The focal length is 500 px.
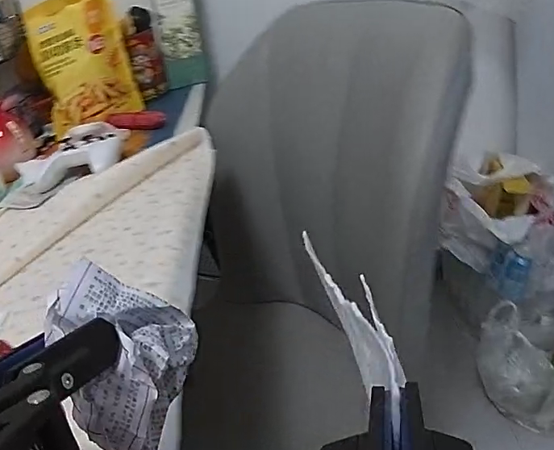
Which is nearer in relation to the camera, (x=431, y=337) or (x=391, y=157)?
(x=391, y=157)

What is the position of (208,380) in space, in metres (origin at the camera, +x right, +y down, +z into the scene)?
(-0.110, 0.230, 0.721)

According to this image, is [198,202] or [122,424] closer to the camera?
[122,424]

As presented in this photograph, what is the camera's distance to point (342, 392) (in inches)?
25.27

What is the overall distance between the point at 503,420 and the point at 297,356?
0.58 meters

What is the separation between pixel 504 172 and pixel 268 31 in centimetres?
70.0

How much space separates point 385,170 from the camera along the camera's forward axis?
53.8 cm

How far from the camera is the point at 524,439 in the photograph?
90.9cm

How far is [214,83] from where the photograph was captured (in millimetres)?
1121

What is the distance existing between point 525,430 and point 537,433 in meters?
0.03

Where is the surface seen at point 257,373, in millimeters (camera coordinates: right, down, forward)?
(-33, 217, 712)

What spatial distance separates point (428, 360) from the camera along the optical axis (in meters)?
1.17

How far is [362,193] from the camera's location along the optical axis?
0.60 meters

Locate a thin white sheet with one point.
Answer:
(356, 322)

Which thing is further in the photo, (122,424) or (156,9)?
(156,9)

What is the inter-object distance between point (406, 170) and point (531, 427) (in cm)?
81.4

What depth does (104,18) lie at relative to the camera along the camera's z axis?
0.85m

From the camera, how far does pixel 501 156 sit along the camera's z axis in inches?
46.77
